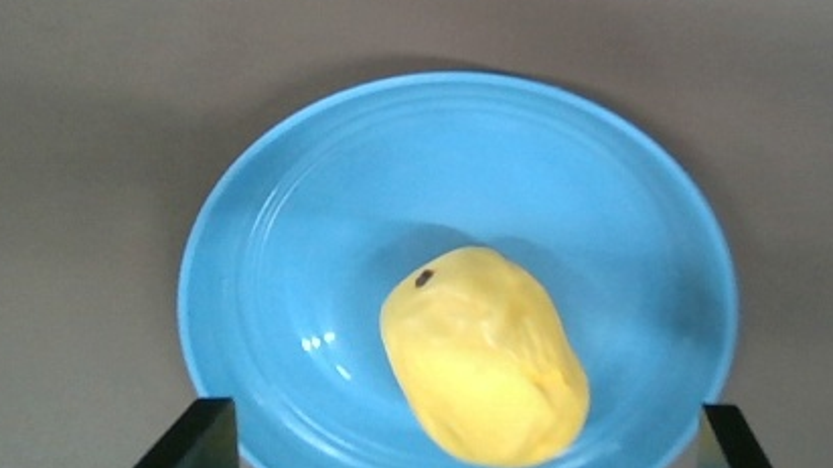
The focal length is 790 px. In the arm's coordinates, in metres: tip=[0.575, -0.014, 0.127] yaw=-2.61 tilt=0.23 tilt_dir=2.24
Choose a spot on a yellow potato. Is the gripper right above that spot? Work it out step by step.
Yellow potato: at (491, 375)
Going straight down, the gripper lands at: (479, 185)
Error right in the picture ≈ 0.002 m
Error up in the picture ≈ -0.049 m
Picture right, in the arm's axes = (cos(yaw), sin(yaw)) = (cos(-2.61), sin(-2.61)) = (-0.862, -0.507)
Picture up, in the arm's axes = (-sin(yaw), cos(yaw)) = (0.507, -0.862)
Move = error right × picture right + error up × picture up = 0.002 × (-0.862, -0.507) + (-0.049) × (0.507, -0.862) = (-0.027, 0.041) m
New position = tip + move = (0.575, -0.014) + (-0.027, 0.041) = (0.548, 0.027) m
Length of the move = √((-0.027)² + 0.041²) = 0.049 m
Lined up (within 0.02 m)? 0.049 ≥ 0.02, so no
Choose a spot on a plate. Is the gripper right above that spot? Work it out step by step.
Plate: at (392, 173)
Going straight down, the gripper lands at: (479, 185)
Error right in the picture ≈ -0.031 m
Error up in the picture ≈ 0.005 m
Picture right, in the arm's axes = (cos(yaw), sin(yaw)) = (cos(-2.61), sin(-2.61)) = (-0.862, -0.507)
Picture up, in the arm's axes = (-sin(yaw), cos(yaw)) = (0.507, -0.862)
Move = error right × picture right + error up × picture up = -0.031 × (-0.862, -0.507) + 0.005 × (0.507, -0.862) = (0.029, 0.011) m
New position = tip + move = (0.575, -0.014) + (0.029, 0.011) = (0.604, -0.003) m
Length of the move = √(0.029² + 0.011²) = 0.031 m
Lined up (within 0.02 m)? 0.031 ≥ 0.02, so no
